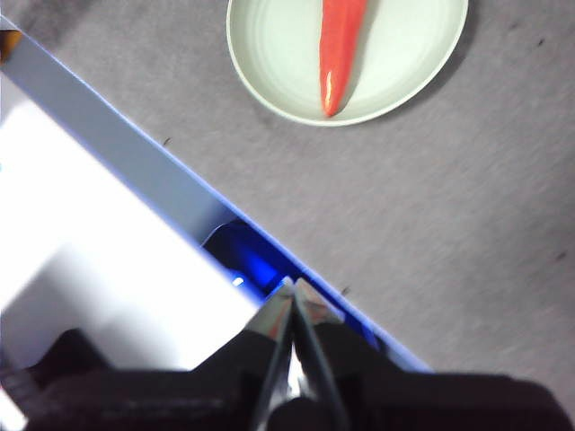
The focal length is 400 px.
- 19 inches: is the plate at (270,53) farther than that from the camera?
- Nope
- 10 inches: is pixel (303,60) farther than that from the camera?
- Yep
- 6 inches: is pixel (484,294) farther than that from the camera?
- Yep
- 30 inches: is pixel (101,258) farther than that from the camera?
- Nope
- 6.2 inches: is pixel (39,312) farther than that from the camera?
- Yep
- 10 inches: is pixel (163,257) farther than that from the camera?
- Yep
